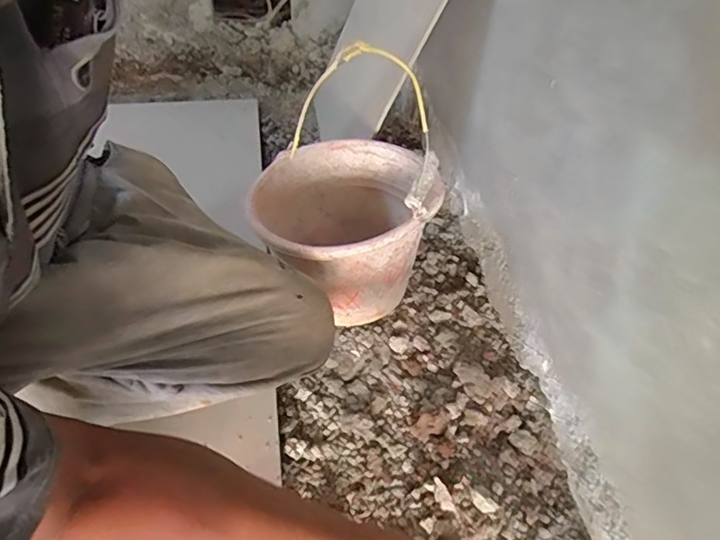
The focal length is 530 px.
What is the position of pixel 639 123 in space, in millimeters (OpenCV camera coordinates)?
(244, -128, 462)

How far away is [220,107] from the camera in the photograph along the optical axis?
3.903ft

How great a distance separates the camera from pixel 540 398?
2.280ft

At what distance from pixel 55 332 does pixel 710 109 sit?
0.531 m

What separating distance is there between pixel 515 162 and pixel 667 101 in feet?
0.858

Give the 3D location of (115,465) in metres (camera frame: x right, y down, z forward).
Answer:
(-0.162, 0.130, 0.351)

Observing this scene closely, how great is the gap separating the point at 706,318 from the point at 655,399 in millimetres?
99

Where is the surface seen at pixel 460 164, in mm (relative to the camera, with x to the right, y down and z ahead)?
(169, -177, 892)

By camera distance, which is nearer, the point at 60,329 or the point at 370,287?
the point at 60,329

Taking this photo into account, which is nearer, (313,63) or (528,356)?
(528,356)

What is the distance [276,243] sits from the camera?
25.50 inches

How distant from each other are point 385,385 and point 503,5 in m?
0.532

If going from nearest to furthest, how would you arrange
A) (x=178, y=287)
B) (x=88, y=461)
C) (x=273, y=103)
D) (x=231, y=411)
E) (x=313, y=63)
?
(x=88, y=461) < (x=178, y=287) < (x=231, y=411) < (x=273, y=103) < (x=313, y=63)

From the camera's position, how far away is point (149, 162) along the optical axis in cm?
58.1

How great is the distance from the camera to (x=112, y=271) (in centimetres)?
43.2

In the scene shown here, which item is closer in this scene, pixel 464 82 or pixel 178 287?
pixel 178 287

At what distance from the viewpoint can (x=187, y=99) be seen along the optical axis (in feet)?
3.953

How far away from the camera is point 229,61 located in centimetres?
138.0

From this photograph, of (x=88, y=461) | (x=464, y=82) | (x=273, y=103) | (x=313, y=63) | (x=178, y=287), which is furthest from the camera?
(x=313, y=63)

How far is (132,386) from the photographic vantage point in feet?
1.758

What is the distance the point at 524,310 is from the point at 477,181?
8.98 inches

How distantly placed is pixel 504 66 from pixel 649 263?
35.2 cm

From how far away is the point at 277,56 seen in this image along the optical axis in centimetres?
140.2
